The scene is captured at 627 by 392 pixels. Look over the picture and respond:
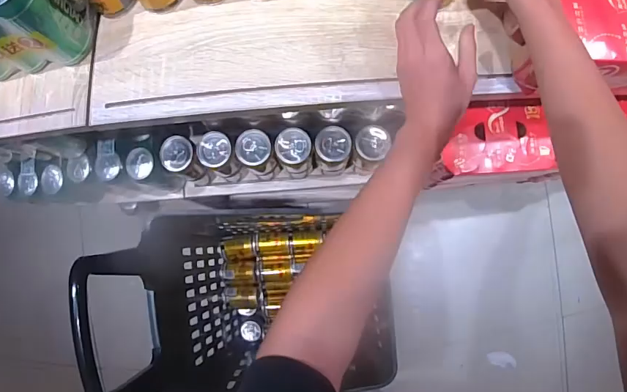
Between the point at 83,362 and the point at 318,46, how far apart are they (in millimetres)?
525

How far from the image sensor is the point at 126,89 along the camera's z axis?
50.8 cm

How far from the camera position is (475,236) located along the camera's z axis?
4.390 feet

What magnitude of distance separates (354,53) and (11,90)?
48.1 cm

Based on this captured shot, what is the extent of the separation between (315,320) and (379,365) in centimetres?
64.2

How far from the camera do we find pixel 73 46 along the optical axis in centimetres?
47.9

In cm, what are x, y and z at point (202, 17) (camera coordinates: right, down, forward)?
(-14.5, -21.4, 51.8)

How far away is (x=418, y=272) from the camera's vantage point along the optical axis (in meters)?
1.389

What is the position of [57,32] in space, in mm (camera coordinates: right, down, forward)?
(-308, -175, 441)

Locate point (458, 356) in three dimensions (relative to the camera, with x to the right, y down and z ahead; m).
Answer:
(0.464, 0.550, 1.396)

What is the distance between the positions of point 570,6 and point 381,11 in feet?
0.746

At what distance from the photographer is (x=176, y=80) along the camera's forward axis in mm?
510

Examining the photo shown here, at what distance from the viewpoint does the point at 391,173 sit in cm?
43.0

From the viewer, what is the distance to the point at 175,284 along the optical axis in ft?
2.862

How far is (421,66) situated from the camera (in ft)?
1.375

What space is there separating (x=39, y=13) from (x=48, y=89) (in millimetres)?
143

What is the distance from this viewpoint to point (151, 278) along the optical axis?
0.791 metres
